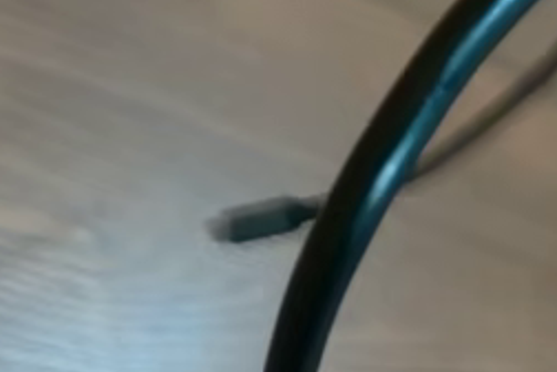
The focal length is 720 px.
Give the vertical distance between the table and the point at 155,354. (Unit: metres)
0.000
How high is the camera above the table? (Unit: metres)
0.410
